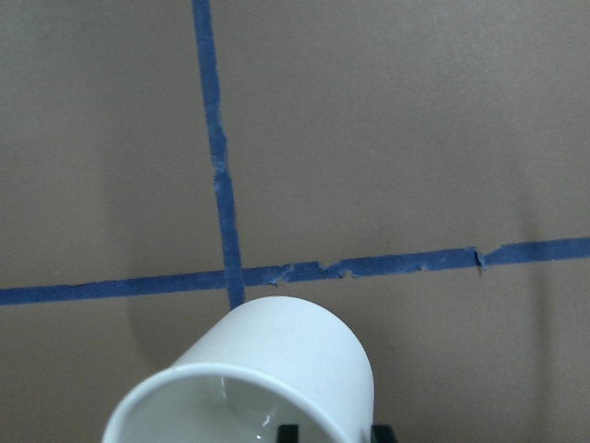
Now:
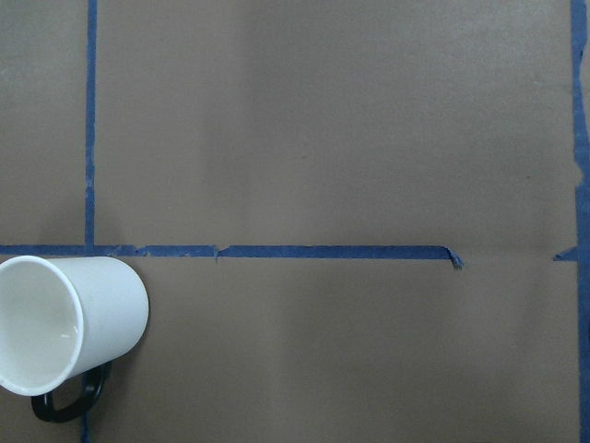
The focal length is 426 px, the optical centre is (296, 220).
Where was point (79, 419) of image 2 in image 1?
out of view
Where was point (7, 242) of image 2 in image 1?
[75, 279]
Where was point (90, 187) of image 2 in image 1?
[223, 174]
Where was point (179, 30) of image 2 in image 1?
out of view
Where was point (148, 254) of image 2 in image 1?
[348, 273]
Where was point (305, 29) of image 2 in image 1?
out of view
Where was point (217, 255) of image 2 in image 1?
[480, 263]
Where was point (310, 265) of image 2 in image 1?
out of view
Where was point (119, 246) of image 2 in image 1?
[290, 266]
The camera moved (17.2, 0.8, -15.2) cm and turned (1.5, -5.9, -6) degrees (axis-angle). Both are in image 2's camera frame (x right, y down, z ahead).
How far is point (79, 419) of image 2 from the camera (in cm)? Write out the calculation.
In image 1: out of view, so can't triangulate
Depth by eye: about 37.7 cm
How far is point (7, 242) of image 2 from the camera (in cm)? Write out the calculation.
In image 1: (75, 279)
Lens distortion: small
Without the rotation = (75, 279) rotated by (-1.5, 5.9, 6) degrees = (122, 267)
Disparity in x = 122 - 7 = 115 px
Pixels from centre = 122 - 296 = -174 px
Depth = (focal length * move right - pixels from centre * move ahead) / disparity = (426 * 17.2 - (-174) * (-15.2)) / 115 = (7327.2 - 2644.8) / 115 = 4682.4 / 115 = 40.7 cm
